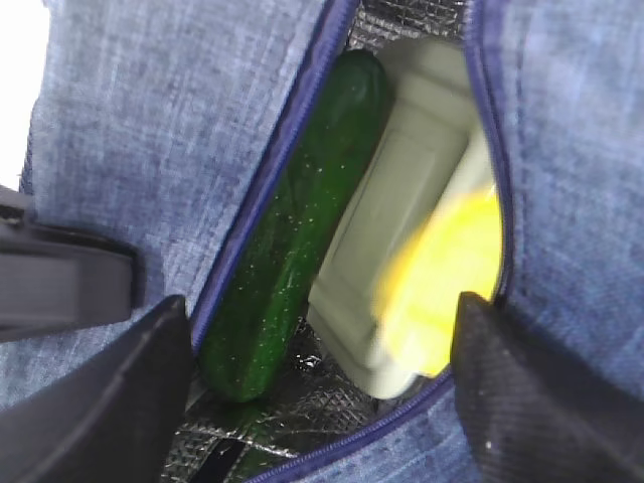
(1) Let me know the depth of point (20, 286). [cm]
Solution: 12.0
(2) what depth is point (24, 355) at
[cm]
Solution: 14.0
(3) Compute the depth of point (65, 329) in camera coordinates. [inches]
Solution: 5.0
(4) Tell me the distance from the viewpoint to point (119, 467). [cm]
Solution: 8.2
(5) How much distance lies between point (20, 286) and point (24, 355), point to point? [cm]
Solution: 3.2
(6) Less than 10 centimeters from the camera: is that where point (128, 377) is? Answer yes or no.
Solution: Yes.
